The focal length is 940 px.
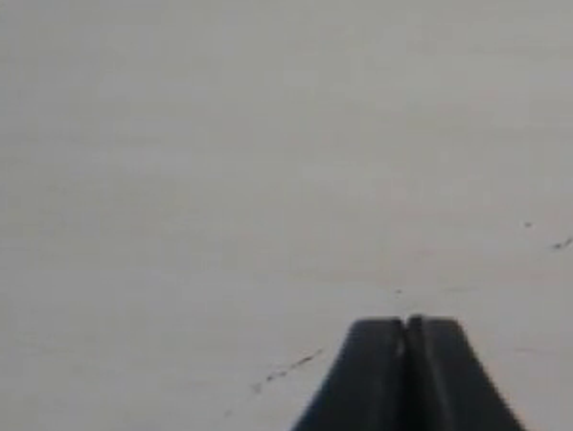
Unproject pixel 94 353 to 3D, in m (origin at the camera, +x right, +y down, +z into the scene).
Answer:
(-0.070, 0.051, 0.370)

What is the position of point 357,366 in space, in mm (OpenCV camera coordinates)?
(8, 16, 102)

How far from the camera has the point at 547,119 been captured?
0.433m

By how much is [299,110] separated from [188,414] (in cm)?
18.0

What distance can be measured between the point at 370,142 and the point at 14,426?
7.53 inches

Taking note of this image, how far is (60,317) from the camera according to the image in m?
0.388

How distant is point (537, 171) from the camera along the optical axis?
0.406 metres

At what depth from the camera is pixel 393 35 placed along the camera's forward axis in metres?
0.511

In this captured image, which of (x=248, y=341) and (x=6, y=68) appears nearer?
(x=248, y=341)

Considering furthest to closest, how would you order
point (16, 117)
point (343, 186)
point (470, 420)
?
point (16, 117)
point (343, 186)
point (470, 420)

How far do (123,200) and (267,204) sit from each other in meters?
0.066

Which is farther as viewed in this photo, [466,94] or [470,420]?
[466,94]

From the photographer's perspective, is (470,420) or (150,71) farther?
(150,71)

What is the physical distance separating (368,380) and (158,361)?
27.1cm

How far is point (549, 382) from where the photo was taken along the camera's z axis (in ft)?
1.059

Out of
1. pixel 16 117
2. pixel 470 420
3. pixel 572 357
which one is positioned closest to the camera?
pixel 470 420

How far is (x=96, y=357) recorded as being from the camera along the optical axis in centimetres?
36.8

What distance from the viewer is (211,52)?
0.524 meters

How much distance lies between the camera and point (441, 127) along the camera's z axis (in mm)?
441

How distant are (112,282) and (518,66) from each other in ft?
0.743

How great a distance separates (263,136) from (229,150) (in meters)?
0.018

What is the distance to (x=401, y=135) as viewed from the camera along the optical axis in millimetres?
441

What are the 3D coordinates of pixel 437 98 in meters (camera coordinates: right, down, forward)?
(0.075, -0.058, 0.460)
